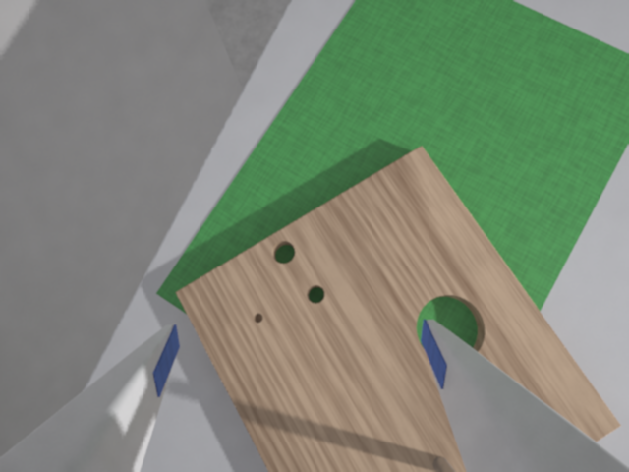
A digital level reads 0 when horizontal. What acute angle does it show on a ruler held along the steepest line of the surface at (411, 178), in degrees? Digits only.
0
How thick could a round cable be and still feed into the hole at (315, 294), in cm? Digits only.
1
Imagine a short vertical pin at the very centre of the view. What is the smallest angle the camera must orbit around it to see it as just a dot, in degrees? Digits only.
12
